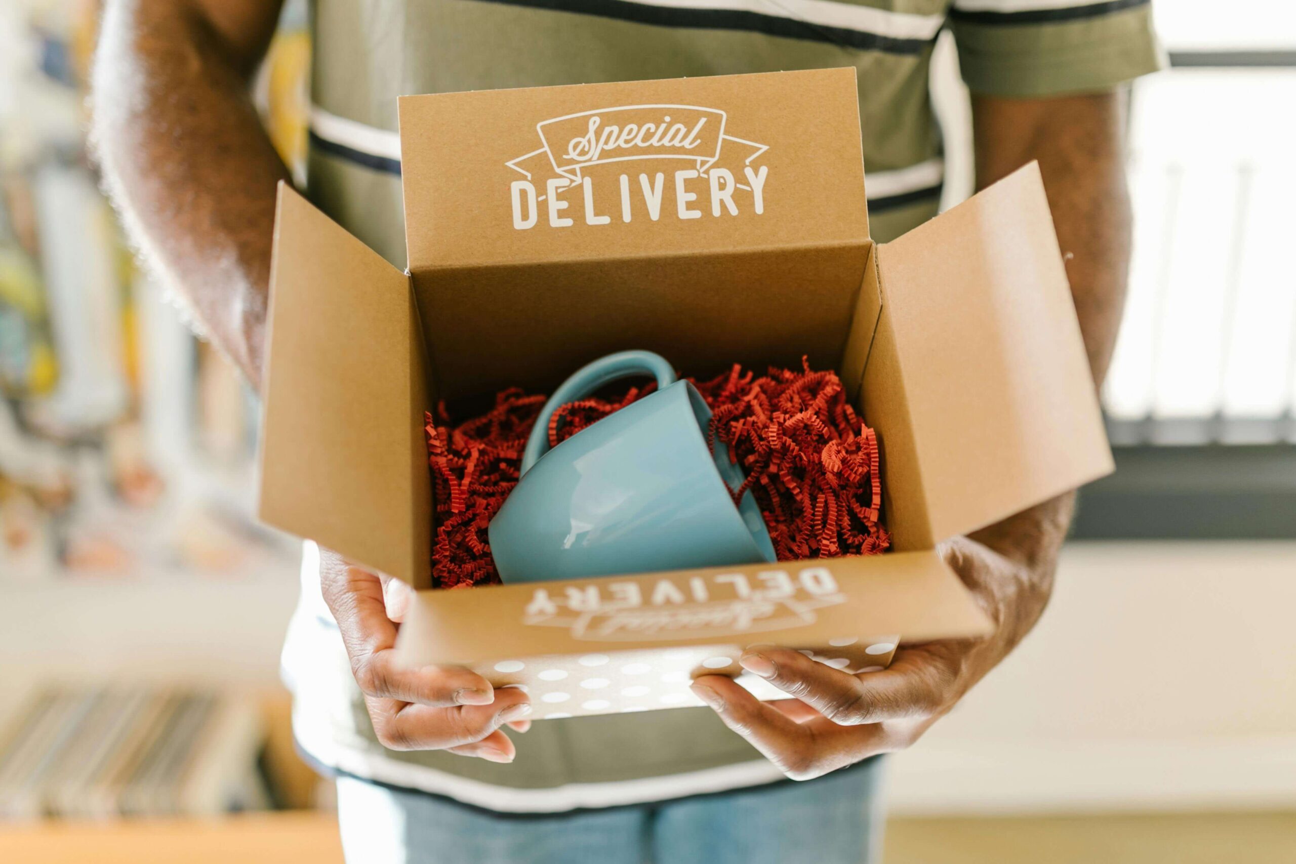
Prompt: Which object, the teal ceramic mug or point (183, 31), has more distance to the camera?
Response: point (183, 31)

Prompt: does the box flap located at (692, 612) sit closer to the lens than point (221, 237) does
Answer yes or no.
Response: yes

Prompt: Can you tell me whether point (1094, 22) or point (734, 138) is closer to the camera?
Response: point (734, 138)

